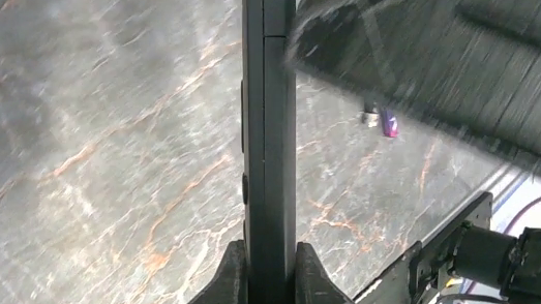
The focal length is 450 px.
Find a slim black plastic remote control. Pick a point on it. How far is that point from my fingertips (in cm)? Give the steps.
Where the fingertips would meet: at (274, 250), depth ≈ 14.9 cm
Slim black plastic remote control: at (270, 130), depth ≈ 10.2 cm
Ahead = object depth - fingertip depth = 10.2 - 14.9 = -4.7 cm
Right of the fingertips ≈ 0.0 cm
Down from the fingertips ≈ -3.3 cm
Straight-line distance = √(ahead² + right² + down²) = √((-4.7)² + 0.0² + (-3.3)²) = 5.7 cm
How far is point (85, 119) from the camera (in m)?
0.19
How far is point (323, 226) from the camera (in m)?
0.34
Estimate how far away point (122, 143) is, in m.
0.21
